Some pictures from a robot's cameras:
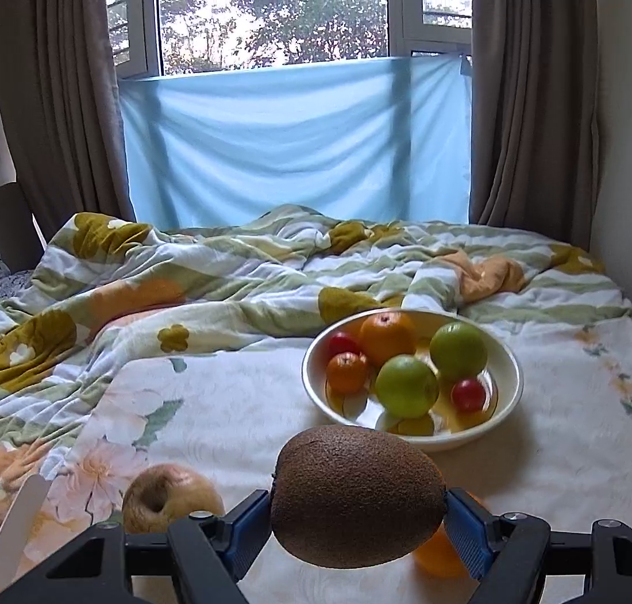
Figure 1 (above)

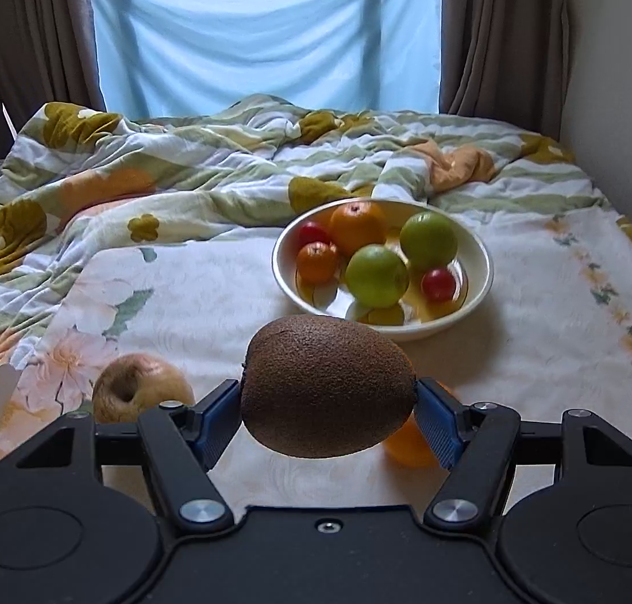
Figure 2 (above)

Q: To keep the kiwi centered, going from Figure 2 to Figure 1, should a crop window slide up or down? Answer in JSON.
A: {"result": "down"}
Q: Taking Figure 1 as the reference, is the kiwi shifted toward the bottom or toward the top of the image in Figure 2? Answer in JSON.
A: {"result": "toward the top"}
